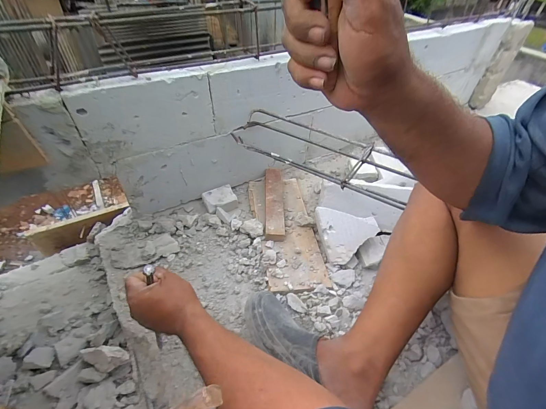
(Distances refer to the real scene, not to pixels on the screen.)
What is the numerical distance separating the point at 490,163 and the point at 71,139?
0.740 metres

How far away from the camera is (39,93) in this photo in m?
0.535

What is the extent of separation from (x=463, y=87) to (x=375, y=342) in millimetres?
1262

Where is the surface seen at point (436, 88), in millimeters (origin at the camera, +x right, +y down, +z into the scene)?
(148, -105, 246)

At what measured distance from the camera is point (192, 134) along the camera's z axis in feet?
2.344

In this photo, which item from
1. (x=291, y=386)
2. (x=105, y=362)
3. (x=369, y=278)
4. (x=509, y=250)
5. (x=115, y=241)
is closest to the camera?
(x=291, y=386)

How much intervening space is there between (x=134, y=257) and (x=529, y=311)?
0.728m

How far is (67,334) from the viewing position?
0.638 meters

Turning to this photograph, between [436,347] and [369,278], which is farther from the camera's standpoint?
[369,278]

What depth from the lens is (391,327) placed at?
442mm

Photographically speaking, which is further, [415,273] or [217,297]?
[217,297]

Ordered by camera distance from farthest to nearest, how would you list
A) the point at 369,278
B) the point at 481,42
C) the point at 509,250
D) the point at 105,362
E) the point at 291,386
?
the point at 481,42 → the point at 369,278 → the point at 105,362 → the point at 509,250 → the point at 291,386

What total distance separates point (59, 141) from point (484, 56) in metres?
1.542

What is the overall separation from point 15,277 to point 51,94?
0.550 meters

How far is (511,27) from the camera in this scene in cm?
111.3

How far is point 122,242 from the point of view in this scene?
2.421ft

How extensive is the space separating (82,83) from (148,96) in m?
0.127

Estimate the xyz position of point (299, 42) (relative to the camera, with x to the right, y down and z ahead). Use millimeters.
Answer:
(23, -138, 232)

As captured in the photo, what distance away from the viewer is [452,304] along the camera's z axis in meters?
0.436

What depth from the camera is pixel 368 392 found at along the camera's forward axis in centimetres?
41.1

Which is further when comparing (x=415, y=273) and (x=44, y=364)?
(x=44, y=364)

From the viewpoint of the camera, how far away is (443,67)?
1072 mm

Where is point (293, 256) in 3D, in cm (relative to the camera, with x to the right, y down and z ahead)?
(5.2, 13.2, 69.6)
